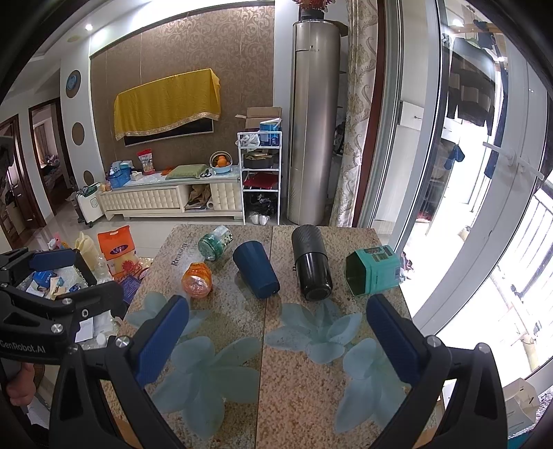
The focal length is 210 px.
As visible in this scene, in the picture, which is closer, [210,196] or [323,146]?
[323,146]

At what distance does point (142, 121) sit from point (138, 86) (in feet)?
1.220

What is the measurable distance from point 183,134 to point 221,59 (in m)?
0.776

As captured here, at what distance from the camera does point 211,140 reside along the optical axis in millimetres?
1744

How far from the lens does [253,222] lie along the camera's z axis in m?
1.886

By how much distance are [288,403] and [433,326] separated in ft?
2.737

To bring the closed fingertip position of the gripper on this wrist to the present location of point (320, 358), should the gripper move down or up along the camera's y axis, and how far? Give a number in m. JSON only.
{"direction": "down", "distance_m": 0.182}

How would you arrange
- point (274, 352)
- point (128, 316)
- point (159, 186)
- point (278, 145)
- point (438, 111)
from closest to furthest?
point (274, 352) < point (128, 316) < point (438, 111) < point (278, 145) < point (159, 186)

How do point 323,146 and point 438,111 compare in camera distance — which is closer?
point 438,111

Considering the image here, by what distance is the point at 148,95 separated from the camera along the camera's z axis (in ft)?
4.474

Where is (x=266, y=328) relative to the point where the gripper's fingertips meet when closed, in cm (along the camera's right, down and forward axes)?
(-2.5, 14.0, 24.6)

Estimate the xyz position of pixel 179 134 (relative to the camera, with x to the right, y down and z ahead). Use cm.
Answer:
(-92.3, -93.1, 165.0)

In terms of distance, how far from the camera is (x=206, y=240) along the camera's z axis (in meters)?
0.481

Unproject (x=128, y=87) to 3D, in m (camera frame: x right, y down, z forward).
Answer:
(-1.504, -1.479, 1.313)

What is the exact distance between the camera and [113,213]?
1.897 metres

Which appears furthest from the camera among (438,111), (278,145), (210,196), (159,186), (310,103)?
(210,196)

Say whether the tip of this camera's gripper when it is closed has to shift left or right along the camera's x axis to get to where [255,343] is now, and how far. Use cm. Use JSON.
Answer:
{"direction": "left", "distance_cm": 4.4}

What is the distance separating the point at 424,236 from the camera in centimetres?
172.1

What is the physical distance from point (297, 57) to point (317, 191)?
106.0 cm

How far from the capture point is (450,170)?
1.170 meters

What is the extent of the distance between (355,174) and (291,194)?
1.810ft

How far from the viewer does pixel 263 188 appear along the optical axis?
1.660 m

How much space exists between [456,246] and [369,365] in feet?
7.294

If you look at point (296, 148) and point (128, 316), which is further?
point (296, 148)

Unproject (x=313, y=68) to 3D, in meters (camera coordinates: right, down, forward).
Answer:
(0.233, -1.119, 1.084)

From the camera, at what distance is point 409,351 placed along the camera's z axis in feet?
0.215

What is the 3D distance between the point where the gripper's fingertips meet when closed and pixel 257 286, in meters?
0.279
